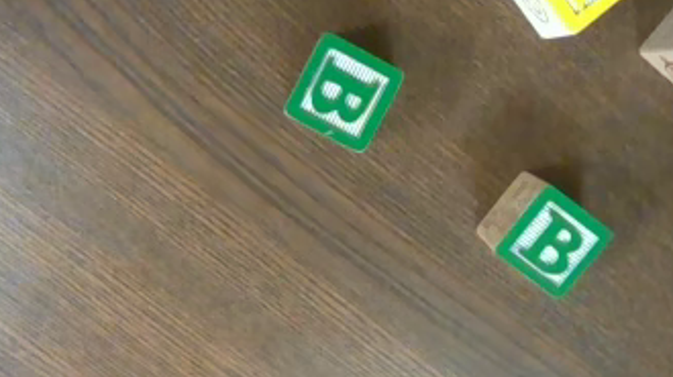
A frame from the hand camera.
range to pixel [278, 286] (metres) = 0.260
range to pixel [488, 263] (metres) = 0.258
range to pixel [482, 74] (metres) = 0.246
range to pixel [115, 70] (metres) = 0.246
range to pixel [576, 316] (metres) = 0.261
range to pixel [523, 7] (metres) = 0.238
